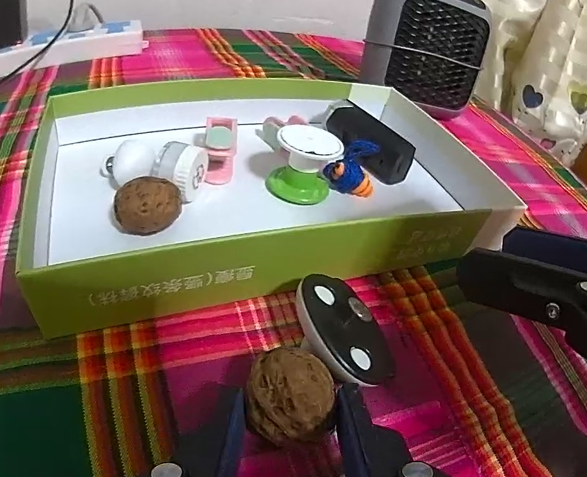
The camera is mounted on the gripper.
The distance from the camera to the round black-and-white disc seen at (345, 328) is 5.1 inches.
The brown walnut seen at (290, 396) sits 4.1 inches from the camera.
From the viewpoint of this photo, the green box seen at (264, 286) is 5.9 inches away.
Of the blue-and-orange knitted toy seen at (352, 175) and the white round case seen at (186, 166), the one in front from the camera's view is the white round case.
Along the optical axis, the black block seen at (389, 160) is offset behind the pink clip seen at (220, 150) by 1.4 inches.
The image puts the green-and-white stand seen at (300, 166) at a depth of 7.7 inches.
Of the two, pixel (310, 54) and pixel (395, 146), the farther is pixel (310, 54).
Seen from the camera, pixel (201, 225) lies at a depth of 7.1 inches.
